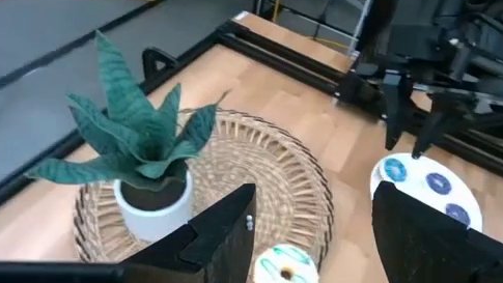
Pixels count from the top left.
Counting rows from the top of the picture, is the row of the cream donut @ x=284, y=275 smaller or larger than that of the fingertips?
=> The row number is larger for the cream donut @ x=284, y=275.
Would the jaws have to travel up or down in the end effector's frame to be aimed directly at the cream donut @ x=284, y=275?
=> Move down.
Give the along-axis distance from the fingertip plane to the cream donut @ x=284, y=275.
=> Around 253 millimetres to go.
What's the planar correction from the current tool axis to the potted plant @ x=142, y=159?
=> You'd move 152 millimetres left and 84 millimetres down.
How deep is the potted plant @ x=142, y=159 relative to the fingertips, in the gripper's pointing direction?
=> 232 millimetres forward.
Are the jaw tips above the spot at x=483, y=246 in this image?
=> Yes.
